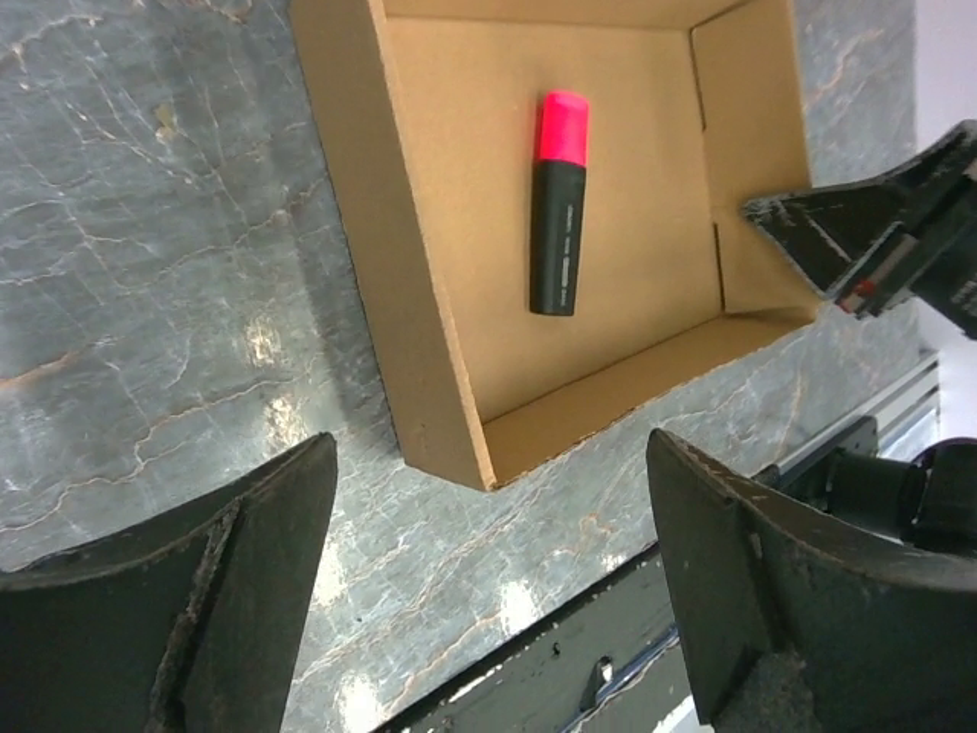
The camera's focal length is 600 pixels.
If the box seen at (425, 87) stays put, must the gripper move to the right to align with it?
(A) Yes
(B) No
B
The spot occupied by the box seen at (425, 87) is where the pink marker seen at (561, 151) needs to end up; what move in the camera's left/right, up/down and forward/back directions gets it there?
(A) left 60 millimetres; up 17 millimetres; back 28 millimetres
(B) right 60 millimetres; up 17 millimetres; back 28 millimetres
A
